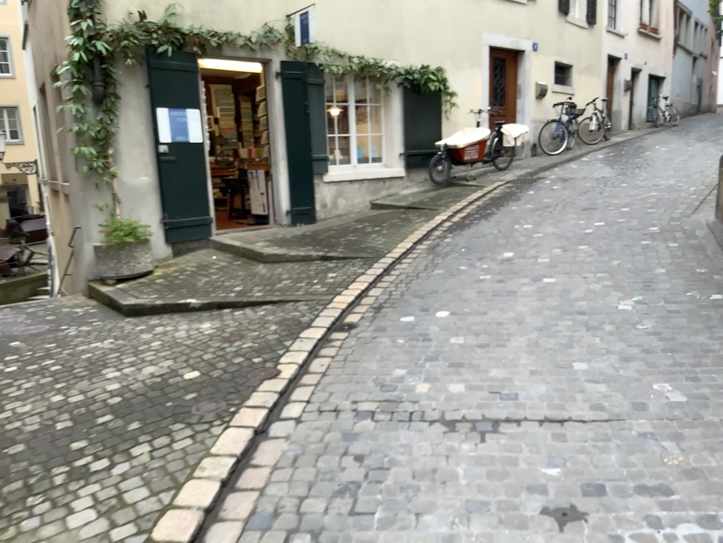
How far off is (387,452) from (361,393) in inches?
25.8

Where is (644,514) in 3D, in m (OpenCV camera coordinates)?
(1.07, 0.90, 2.25)

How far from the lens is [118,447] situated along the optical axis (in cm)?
299

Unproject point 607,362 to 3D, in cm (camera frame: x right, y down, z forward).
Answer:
(146, 52, 352)

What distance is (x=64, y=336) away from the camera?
486 cm

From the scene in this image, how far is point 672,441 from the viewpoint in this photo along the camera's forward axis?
2695 mm

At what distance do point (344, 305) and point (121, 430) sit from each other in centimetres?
221

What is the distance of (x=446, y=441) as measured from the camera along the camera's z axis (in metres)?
2.86

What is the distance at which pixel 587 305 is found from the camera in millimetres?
4438

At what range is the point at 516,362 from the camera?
365cm

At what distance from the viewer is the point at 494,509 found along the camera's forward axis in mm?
2342

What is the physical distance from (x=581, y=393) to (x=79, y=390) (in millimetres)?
2932

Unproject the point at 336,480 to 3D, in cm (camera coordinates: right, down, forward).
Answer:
(-8, 90, 262)

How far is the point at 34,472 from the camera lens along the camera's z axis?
283cm

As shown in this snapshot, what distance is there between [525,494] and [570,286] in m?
2.82

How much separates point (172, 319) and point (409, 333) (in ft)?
6.61

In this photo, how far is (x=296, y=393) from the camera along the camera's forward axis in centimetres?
350

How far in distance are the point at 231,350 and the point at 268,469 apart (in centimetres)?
150
